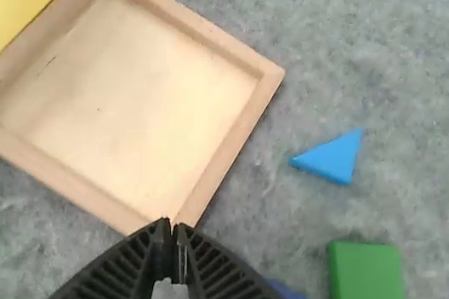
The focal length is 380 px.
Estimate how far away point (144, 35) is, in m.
0.207
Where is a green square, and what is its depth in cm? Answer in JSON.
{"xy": [366, 279], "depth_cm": 18.4}
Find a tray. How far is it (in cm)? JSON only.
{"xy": [270, 76], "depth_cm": 21.1}
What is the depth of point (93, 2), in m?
0.206
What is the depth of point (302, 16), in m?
0.232
